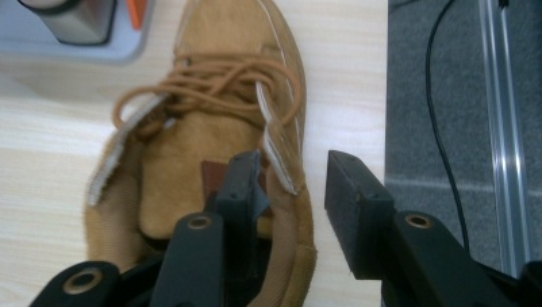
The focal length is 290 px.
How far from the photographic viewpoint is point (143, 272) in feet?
0.21

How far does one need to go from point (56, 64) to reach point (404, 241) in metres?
0.35

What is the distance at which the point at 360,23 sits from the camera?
0.28 meters

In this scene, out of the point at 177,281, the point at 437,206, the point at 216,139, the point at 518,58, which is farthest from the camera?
the point at 518,58

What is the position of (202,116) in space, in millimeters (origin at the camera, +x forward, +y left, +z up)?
(185, 44, 23)

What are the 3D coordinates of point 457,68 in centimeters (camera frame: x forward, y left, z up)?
(88.3, -55.7, 25.5)

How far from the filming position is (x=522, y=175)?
0.81 metres

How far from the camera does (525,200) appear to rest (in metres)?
0.80

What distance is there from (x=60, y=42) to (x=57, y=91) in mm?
47

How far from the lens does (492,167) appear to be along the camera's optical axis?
2.712 ft

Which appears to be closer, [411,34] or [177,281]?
[177,281]

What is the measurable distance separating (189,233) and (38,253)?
0.28 meters

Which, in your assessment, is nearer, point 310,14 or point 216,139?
point 216,139

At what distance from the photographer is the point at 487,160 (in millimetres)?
829

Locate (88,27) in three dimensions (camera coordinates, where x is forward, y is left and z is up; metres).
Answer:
(0.256, 0.162, 0.112)

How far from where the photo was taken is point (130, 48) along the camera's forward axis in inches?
10.90

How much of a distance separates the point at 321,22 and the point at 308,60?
4.1 cm

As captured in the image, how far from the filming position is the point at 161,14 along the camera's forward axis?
29.6cm

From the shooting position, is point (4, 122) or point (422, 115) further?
point (422, 115)

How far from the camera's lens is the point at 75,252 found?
256 mm

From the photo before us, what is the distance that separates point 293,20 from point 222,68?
0.13 meters

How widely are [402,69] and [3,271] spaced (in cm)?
96.4

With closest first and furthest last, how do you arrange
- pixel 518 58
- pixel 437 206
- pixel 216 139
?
pixel 216 139
pixel 437 206
pixel 518 58
